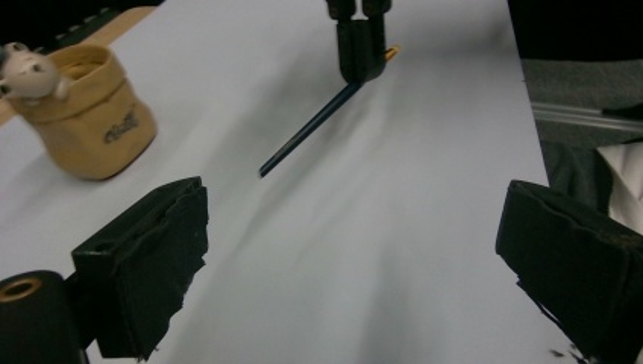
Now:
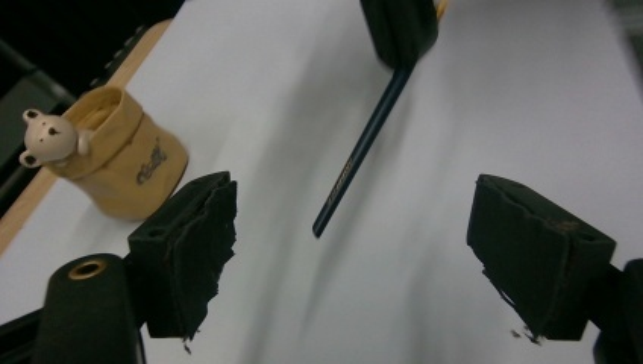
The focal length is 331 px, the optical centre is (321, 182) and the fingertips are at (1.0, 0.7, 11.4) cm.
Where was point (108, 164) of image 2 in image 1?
[81, 115]
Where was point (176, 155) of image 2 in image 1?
[147, 126]
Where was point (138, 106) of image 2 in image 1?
[122, 71]
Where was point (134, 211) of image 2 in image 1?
[91, 169]
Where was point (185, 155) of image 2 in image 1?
[155, 129]
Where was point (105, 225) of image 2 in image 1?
[54, 178]
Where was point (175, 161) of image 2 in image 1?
[144, 131]
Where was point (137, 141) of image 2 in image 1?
[114, 101]
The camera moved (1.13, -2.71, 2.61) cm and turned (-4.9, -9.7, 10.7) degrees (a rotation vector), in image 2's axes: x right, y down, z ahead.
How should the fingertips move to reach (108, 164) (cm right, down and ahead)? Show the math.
In image 1: (81, 115)
Lens distortion: small
Without the rotation = (81, 115) rotated by (4.9, 9.7, -10.7) degrees = (145, 131)
Parallax in x = 145 - 108 = 37 px
Pixels from centre = 145 - 321 = -176 px
Depth = (focal length × move right - pixels from centre × move ahead) / parallax = (331 × 1.13 - (-176) × 2.61) / 37 = (374.03 - (-459.36)) / 37 = 833.39 / 37 = 22.5 cm
Right of the camera ≈ -14.7 cm
Down from the camera ≈ -1.2 cm
Offset = (right, down, depth) - fingertips = (-14.7, -1.2, 22.5) - (1.0, 0.7, 11.4) = (-15.7, -1.9, 11.1) cm
Between the fingers? no
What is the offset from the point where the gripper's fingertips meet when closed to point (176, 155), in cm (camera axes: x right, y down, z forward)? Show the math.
In image 1: (147, 126)
Lens distortion: small
Without the rotation = (147, 126) rotated by (4.9, 9.7, -10.7) degrees = (202, 128)
Parallax in y = 128 - 155 = -27 px
Pixels from centre = 128 - 182 = -54 px
Depth = (focal length × move down - pixels from centre × move ahead) / parallax = (331 × (-2.71) - (-54) × 2.61) / (-27) = (-897.01 - (-140.94)) / (-27) = -756.07 / (-27) = 28.0 cm
Right of the camera = (x - centre x) × depth / focal length = (176 - 321) × 28.0 / 331 = -12.3 cm
Down from the camera = (y - centre y) × depth / focal length = (155 - 182) × 28.0 / 331 = -2.3 cm
Offset = (right, down, depth) - fingertips = (-12.3, -2.3, 28.0) - (1.0, 0.7, 11.4) = (-13.3, -3.0, 16.6) cm
Between the fingers? no
